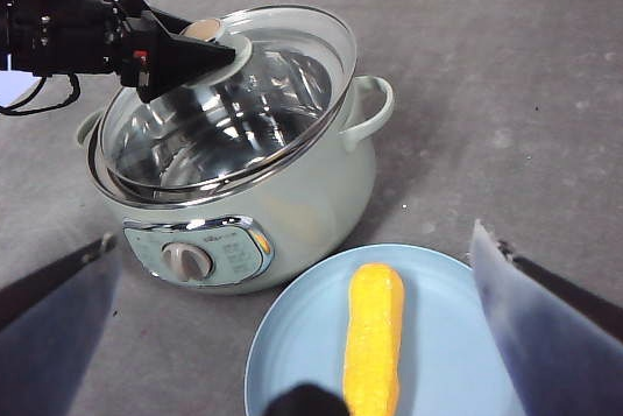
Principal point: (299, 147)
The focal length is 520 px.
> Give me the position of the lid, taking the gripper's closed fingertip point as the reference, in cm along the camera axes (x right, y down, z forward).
[-3.3, -8.4, 42.3]
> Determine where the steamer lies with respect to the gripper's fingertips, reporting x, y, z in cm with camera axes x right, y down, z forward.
[0.2, 1.2, 26.4]
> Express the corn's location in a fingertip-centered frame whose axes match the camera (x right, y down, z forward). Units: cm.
[5.2, 10.8, 22.8]
